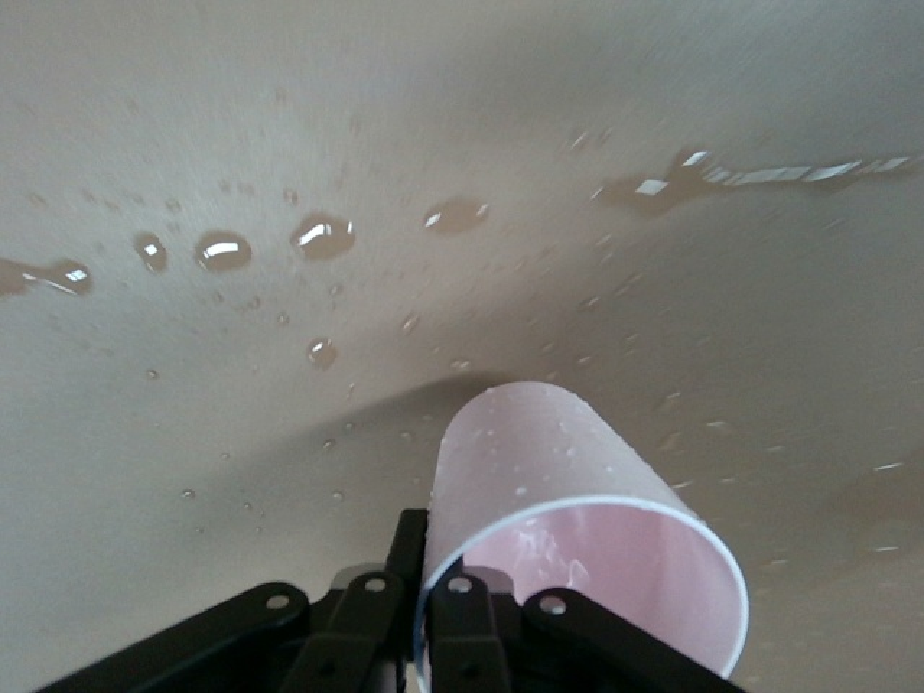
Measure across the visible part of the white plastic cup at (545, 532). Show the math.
Real size ≈ 6.2 cm
Opposite edges: (428, 538), (706, 526)
Size in pixels = √((706 − 428)² + (538 − 526)²) = 278 px
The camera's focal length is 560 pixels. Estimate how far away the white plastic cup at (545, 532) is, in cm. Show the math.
Distance = focal length × real size ÷ size in pixels = 560 × 6.2 ÷ 278 = 12.5 cm
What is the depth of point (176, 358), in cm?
21.2
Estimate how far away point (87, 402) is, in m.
0.218
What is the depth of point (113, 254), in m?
0.197
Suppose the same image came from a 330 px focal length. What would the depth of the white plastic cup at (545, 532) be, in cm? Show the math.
Distance = focal length × real size ÷ size in pixels = 330 × 6.2 ÷ 278 = 7.4 cm
